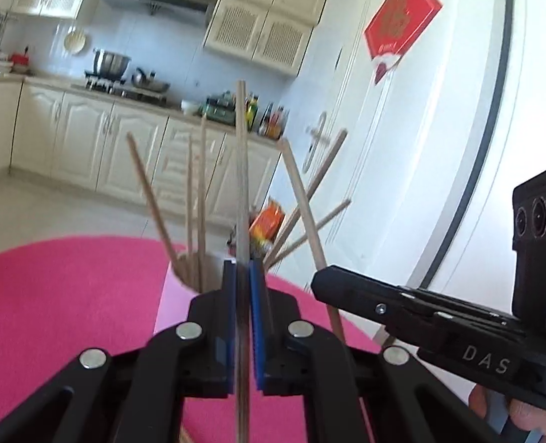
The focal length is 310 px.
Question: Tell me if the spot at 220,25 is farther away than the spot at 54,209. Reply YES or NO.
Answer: YES.

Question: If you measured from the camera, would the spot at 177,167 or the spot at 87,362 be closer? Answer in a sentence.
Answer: The spot at 87,362 sits closer.

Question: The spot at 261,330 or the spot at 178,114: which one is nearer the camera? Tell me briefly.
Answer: The spot at 261,330, it seems.

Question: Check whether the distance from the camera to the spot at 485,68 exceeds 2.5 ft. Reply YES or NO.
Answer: NO.

